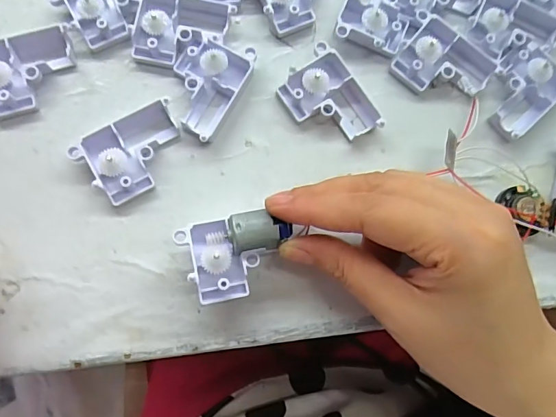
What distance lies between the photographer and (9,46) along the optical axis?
8.76 inches

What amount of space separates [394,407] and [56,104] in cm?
31.8

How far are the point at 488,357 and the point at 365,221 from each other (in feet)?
0.226

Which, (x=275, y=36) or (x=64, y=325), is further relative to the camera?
(x=275, y=36)

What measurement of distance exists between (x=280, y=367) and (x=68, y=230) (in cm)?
25.4

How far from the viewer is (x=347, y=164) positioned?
0.763 ft

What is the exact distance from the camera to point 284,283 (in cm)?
22.2

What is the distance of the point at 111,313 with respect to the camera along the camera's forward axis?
213 mm

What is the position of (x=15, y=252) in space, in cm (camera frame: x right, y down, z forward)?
(-12.3, 2.1, 21.3)

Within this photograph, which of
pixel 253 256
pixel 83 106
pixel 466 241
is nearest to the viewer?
pixel 466 241

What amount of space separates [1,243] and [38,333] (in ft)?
0.149

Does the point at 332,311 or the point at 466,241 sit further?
the point at 332,311

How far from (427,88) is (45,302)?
0.720 feet

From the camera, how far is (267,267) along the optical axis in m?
0.223

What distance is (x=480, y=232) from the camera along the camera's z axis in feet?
0.527

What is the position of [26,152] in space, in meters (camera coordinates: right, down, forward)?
(-0.123, -0.027, 0.222)

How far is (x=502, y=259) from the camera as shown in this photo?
0.523 ft

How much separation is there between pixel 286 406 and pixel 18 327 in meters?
0.223

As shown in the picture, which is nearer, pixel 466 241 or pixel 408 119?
pixel 466 241

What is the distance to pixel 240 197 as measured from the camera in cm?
22.7

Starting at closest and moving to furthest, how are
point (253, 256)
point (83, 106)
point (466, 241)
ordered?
point (466, 241), point (253, 256), point (83, 106)

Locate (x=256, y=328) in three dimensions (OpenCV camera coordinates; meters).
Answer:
(-0.010, 0.057, 0.216)

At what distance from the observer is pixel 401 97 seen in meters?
0.241
